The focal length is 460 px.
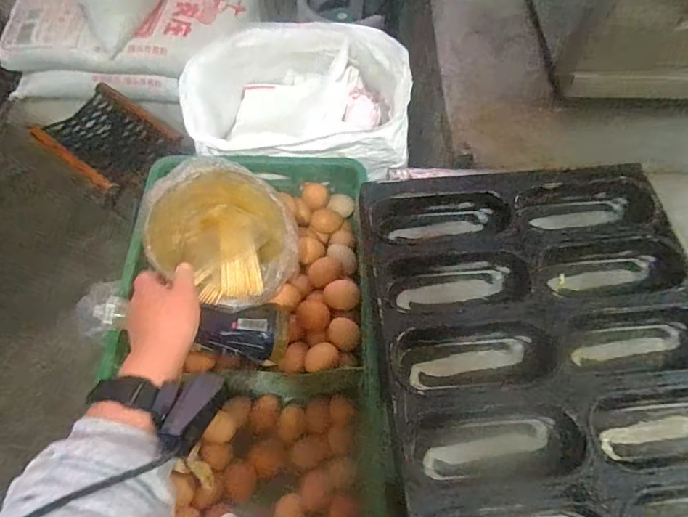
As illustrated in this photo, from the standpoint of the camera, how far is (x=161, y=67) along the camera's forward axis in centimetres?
142.3

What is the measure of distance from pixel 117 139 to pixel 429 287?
1.080 m

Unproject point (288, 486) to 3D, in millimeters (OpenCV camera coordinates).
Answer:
(-77, 315, 642)

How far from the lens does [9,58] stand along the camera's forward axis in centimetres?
144.2

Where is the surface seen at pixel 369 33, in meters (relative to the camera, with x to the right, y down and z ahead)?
(0.045, -0.405, 0.837)

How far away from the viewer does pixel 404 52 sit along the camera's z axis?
81.9 centimetres

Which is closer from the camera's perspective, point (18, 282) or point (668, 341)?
point (668, 341)

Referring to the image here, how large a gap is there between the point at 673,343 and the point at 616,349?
2.73 inches

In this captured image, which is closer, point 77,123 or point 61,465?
point 61,465

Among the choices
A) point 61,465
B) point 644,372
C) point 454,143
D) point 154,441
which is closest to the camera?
point 61,465

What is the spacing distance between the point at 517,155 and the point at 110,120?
110.7 centimetres

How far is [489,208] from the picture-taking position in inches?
25.27

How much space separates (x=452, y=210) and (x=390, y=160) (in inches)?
6.05

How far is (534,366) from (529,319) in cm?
5.6

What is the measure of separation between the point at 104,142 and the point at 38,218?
44.4 cm

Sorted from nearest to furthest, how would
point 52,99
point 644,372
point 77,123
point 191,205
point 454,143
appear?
point 644,372 → point 191,205 → point 454,143 → point 77,123 → point 52,99

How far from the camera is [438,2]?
0.923 meters

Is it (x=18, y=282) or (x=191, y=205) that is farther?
(x=18, y=282)

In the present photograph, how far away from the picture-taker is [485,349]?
563 millimetres

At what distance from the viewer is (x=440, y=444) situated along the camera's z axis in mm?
505

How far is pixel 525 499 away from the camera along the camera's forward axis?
48.5cm

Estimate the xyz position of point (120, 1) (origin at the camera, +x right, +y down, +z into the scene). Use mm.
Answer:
(-653, -751, 1354)

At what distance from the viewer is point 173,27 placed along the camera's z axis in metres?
1.391
